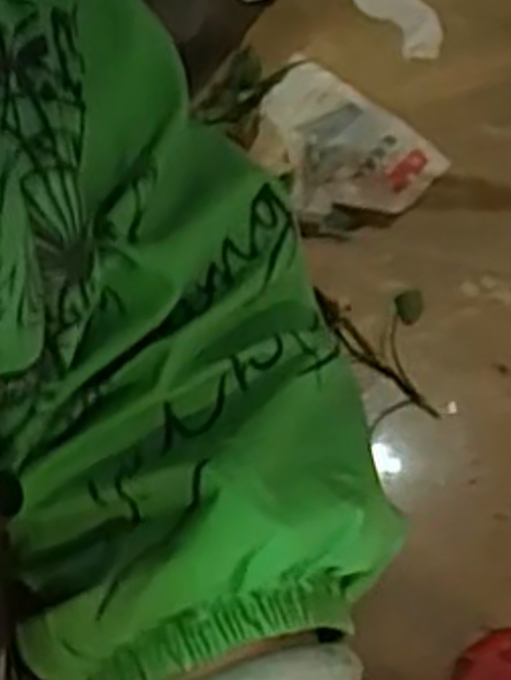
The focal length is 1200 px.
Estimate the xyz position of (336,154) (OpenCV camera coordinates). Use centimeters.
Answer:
(8.8, -20.2, 129.5)

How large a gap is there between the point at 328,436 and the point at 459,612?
0.932 metres

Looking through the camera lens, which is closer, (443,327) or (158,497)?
(158,497)

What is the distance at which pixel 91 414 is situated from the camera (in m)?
0.305

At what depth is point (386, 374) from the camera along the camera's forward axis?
1239mm

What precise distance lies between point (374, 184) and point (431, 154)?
2.85 inches

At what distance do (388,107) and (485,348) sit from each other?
27.9 centimetres

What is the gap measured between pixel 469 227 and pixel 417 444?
246 mm

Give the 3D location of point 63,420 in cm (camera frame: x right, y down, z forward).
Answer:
(-4.9, 2.0, 30.8)

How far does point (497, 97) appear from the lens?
132.2 cm

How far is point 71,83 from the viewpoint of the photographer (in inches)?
11.39

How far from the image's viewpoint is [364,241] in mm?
1275

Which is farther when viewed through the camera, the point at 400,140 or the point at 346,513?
the point at 400,140

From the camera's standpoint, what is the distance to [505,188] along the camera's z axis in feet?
4.320

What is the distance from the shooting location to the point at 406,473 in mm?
1232

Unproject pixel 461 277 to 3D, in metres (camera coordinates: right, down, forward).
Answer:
(0.217, -0.068, 1.285)

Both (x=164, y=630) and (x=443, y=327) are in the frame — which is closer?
(x=164, y=630)

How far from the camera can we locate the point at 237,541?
28.1 centimetres

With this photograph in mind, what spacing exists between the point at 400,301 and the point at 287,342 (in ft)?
3.137

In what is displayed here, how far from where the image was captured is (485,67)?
1328 millimetres

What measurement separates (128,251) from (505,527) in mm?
982
